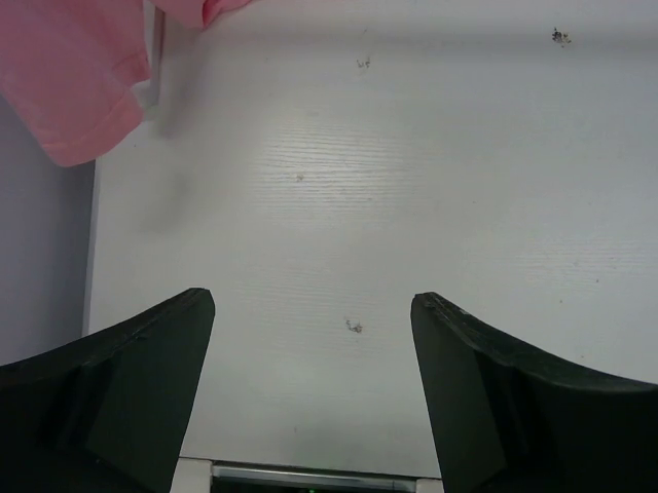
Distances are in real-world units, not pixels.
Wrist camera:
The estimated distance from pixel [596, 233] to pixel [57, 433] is 17.1in.
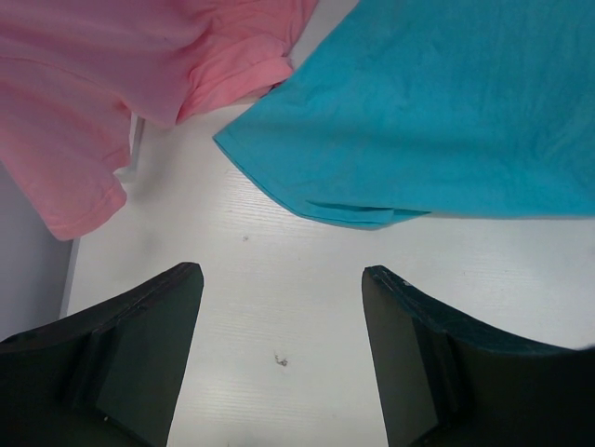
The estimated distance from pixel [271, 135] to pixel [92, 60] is 9.4in.
